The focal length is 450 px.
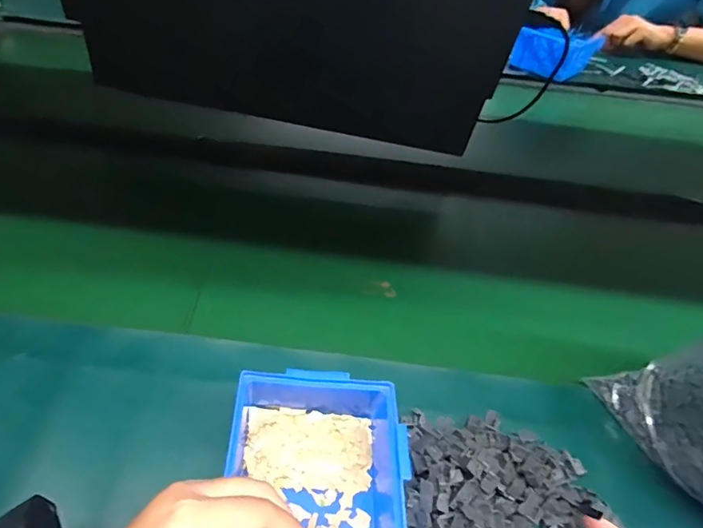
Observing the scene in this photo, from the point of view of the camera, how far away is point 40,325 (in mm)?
390

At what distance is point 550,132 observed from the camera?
0.81 metres

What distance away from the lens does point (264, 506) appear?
0.691 feet

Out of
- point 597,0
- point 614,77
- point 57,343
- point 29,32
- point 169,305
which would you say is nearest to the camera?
point 57,343

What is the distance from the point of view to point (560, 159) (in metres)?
0.82

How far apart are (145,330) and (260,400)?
0.14 meters

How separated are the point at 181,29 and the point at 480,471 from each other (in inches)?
24.54

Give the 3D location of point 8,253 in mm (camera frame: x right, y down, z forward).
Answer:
(-368, -11, 447)

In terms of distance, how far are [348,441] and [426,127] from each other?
0.45 metres

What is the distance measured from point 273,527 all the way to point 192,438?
0.20 m

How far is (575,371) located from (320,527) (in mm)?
295

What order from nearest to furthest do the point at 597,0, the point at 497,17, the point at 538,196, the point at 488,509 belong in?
the point at 488,509 < the point at 497,17 < the point at 538,196 < the point at 597,0

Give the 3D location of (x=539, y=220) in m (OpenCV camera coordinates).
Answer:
(0.256, -0.058, 0.656)

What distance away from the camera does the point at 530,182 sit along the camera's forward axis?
650 millimetres

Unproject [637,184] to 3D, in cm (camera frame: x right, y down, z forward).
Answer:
(45.9, -12.7, 78.9)

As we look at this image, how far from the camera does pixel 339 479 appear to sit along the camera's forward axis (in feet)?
1.15

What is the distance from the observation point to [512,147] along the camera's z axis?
83.8cm

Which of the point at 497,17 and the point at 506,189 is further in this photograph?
the point at 506,189

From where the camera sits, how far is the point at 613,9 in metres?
1.19

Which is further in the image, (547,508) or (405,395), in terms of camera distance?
(405,395)

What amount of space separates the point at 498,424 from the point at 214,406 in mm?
253

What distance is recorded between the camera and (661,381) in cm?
40.8

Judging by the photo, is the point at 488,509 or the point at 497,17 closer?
the point at 488,509
